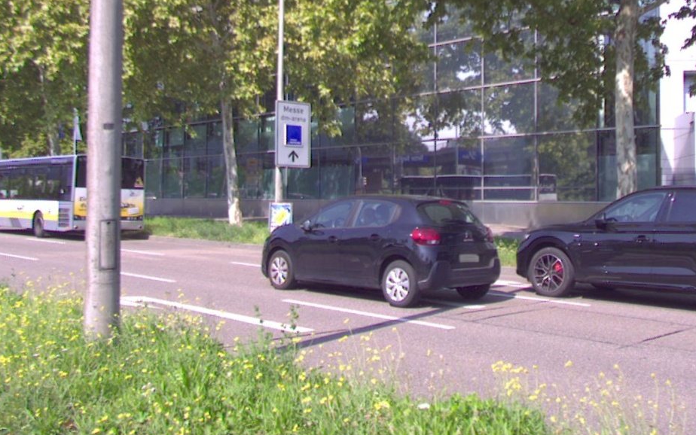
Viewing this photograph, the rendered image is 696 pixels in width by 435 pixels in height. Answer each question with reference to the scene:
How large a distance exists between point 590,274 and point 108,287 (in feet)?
24.0

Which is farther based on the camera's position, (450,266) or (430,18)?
(430,18)

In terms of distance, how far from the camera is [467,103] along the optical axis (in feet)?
119

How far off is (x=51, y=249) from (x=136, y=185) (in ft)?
12.6

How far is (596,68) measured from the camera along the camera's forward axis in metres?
18.6

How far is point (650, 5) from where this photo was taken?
47.5ft

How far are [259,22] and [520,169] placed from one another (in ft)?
144

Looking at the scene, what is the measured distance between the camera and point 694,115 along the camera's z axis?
39701 millimetres

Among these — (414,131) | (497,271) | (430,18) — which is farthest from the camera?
(414,131)

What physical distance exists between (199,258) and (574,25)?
34.7 feet

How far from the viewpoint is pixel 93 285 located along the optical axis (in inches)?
497

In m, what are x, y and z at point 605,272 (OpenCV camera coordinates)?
(3.66, 0.76, 10.41)

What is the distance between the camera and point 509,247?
889cm

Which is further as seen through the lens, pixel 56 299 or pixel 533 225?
pixel 56 299

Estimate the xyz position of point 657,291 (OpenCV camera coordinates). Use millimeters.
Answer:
(4193, 981, 9903)

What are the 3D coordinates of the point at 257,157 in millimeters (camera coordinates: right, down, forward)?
(-2617, -1715, 22327)

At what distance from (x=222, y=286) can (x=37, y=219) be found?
16.6 m

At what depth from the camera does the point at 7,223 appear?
28.5 meters

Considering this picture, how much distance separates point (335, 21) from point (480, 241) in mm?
10011

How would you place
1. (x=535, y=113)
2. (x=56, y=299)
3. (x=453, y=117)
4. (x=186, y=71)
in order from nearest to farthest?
(x=56, y=299)
(x=186, y=71)
(x=535, y=113)
(x=453, y=117)

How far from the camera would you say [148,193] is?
2573 centimetres

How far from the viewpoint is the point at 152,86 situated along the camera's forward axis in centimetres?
3059

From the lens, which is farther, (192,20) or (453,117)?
(453,117)
